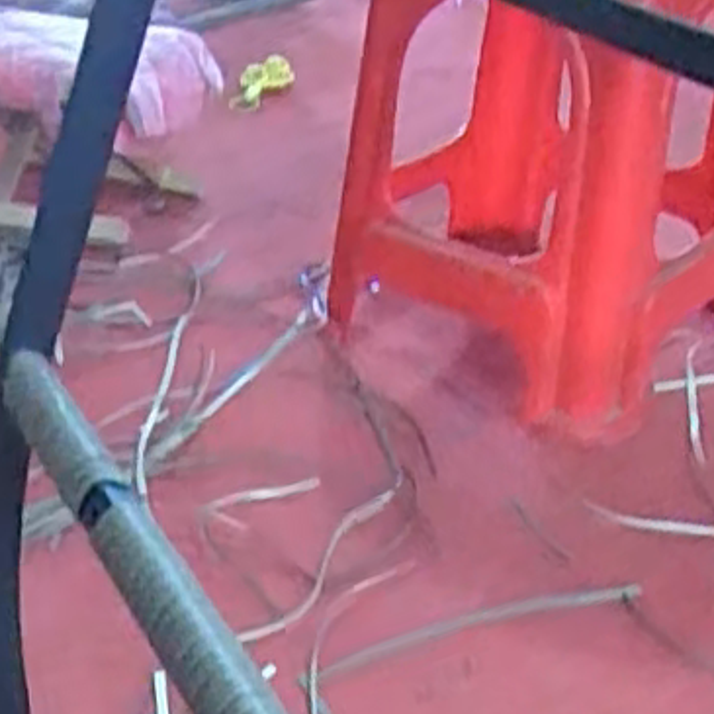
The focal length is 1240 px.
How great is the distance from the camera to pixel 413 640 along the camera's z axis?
1.02 metres

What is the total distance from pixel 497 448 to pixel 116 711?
1.554 feet

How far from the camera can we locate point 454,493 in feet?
3.84

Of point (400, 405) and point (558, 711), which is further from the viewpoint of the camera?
point (400, 405)

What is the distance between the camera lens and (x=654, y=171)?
3.988 feet

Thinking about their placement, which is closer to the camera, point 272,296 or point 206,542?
point 206,542

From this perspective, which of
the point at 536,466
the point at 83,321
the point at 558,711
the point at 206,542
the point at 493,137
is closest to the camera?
the point at 558,711

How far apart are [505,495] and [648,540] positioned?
0.14 m

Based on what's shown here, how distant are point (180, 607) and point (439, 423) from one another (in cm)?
80.0

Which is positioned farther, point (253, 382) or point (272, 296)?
point (272, 296)

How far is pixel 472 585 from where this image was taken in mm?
1070

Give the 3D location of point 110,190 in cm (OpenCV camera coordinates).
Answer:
(-30.4, -20.5, 154.1)

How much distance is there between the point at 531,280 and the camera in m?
1.27

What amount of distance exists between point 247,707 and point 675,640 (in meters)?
0.66

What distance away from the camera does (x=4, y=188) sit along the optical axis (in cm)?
157.7

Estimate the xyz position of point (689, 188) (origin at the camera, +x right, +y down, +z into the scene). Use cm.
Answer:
(39.1, -19.7, 147.3)

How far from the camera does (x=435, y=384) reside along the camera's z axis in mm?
1289

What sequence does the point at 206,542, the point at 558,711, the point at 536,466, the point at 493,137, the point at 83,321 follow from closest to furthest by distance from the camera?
the point at 558,711 < the point at 206,542 < the point at 536,466 < the point at 83,321 < the point at 493,137

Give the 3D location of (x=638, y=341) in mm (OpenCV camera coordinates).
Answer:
(287, -15, 1268)

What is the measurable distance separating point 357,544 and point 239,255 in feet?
1.81

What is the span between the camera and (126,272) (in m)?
1.48

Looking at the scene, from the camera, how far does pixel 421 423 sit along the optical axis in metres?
1.26

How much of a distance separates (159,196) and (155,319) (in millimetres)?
285
